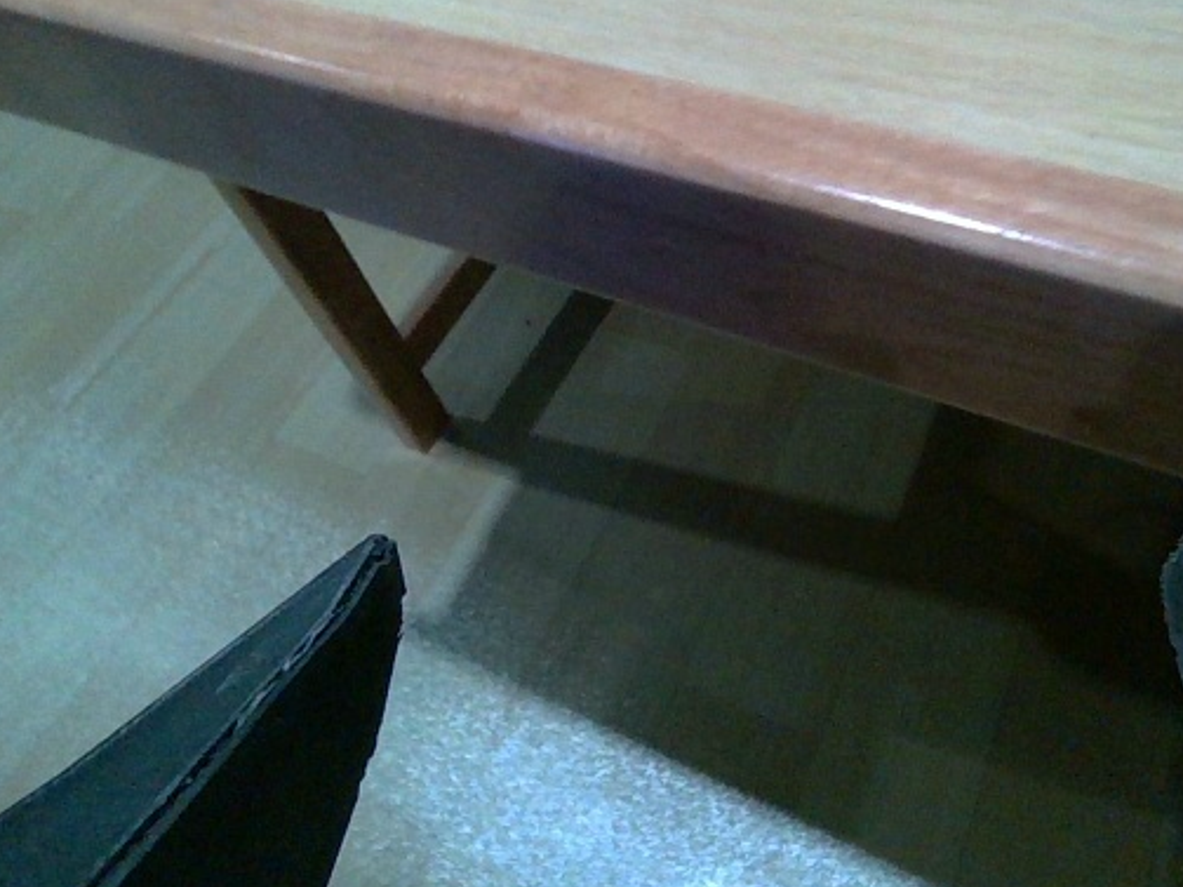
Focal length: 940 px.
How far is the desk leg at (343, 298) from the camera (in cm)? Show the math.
True size ≈ 5.5 cm
Endpoints: (313, 321), (366, 282)
Size in the image = sqrt((366 - 313)^2 + (321 - 282)^2) = 66 px
Distance from the camera = focal length * true size / size in the image = 940 * 5.5 / 66 = 78.3 cm
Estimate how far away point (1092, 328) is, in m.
0.139
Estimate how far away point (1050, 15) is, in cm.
19.4
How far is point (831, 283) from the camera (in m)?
0.159
